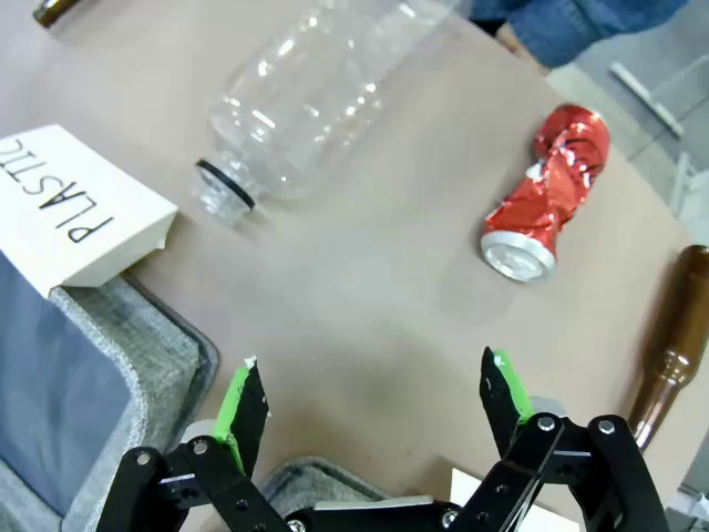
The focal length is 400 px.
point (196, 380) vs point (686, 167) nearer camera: point (196, 380)
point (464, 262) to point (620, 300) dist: 0.14 meters
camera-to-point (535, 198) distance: 0.23 meters
